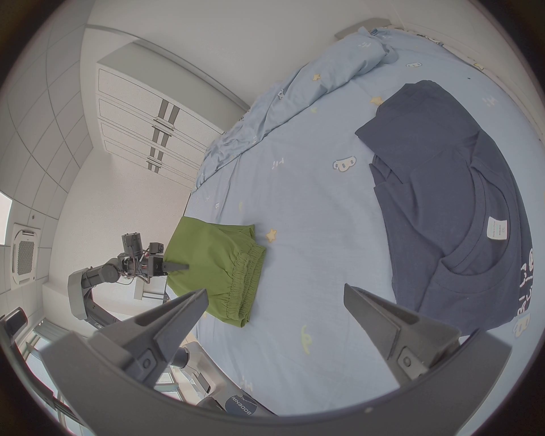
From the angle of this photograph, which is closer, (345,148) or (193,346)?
(345,148)

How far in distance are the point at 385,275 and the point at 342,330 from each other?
0.108 metres

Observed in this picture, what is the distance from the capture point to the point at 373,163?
23.1 centimetres

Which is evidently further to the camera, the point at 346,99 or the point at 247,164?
the point at 247,164

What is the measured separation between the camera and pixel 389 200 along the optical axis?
195 millimetres

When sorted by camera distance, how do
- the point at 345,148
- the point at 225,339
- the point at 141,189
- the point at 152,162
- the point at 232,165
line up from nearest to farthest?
the point at 345,148 → the point at 225,339 → the point at 232,165 → the point at 152,162 → the point at 141,189

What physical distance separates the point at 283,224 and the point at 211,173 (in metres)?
0.850

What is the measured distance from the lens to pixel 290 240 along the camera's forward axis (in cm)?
31.8

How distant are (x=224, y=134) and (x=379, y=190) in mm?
1243

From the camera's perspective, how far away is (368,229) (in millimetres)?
212

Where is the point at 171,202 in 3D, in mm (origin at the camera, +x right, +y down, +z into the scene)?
(-1962, -326, 2521)

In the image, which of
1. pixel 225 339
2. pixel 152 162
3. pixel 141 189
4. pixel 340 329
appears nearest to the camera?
pixel 340 329

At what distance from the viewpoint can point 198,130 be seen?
121.7 centimetres

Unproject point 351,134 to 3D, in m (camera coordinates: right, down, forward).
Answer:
(0.186, -0.196, 0.288)

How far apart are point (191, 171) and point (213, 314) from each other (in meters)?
2.088

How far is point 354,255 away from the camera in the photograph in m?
0.215

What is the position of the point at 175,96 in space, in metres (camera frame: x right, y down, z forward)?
(-0.827, -1.049, 0.882)

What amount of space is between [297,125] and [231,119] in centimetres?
120.3

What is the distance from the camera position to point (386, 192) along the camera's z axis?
0.660ft

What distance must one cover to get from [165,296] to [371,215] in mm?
4093

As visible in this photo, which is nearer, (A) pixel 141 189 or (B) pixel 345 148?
(B) pixel 345 148

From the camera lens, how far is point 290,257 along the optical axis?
0.301 m

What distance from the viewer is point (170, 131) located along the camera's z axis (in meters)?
1.201
